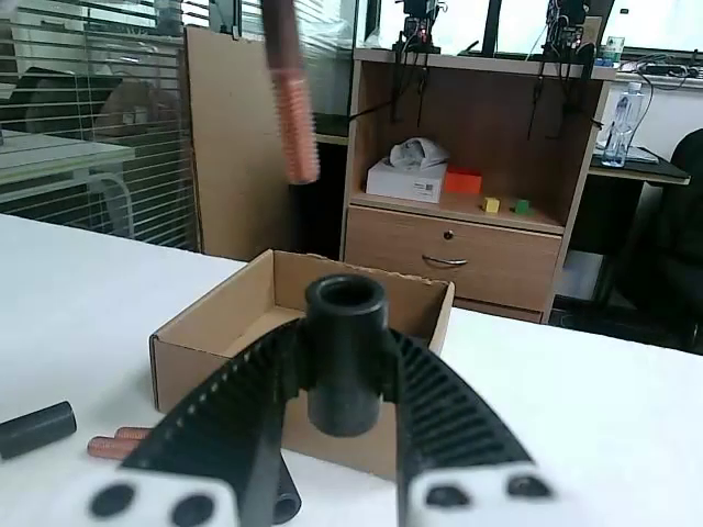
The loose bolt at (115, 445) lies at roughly two hundred fifty-eight millimetres from the camera.
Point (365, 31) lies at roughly two thousand two hundred twenty-eight millimetres from the camera.
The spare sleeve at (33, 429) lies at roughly two hundred fifty-five millimetres from the camera.
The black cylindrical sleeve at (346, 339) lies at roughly one hundred eighteen millimetres from the camera.
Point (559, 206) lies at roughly one thousand two hundred thirty-eight millimetres from the camera.
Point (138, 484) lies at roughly seventy-six millimetres from the camera.
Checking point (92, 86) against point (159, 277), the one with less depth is point (159, 277).
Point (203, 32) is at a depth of one thousand one hundred seventy-six millimetres.
